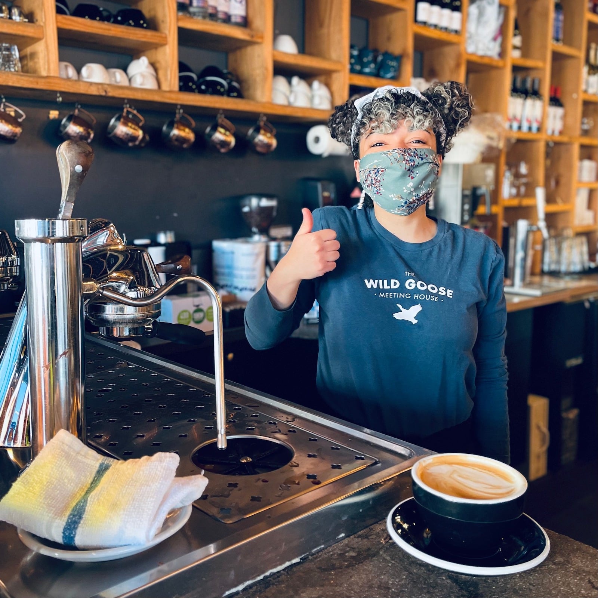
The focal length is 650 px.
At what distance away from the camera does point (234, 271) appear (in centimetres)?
263

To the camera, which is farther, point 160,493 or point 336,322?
point 336,322

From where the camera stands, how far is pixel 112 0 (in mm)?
2307

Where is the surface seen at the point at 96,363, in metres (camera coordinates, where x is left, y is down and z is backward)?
(0.42, 0.13, -1.35)

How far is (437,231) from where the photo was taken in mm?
1434

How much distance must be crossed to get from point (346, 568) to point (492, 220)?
316cm

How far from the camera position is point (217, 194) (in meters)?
2.74

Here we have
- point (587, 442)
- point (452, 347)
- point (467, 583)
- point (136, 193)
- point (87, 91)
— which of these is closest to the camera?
point (467, 583)

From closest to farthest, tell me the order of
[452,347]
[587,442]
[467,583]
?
1. [467,583]
2. [452,347]
3. [587,442]

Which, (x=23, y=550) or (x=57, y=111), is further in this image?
(x=57, y=111)

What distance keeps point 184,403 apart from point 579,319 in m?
2.74

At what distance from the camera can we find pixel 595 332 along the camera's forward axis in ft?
11.0

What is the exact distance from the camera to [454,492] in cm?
70

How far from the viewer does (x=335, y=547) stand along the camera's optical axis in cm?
72

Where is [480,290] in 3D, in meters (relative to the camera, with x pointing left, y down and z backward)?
(-0.38, -0.02, -1.37)

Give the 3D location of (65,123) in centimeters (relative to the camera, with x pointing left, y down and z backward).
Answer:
(79, -59, -219)

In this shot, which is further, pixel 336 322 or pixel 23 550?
pixel 336 322

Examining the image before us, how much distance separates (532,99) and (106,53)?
8.08ft

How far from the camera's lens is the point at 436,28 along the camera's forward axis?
308cm

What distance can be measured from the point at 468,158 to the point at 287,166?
91cm

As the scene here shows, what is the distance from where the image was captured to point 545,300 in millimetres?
3090

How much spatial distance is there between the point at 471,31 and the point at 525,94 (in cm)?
59

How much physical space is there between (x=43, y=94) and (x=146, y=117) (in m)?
0.44
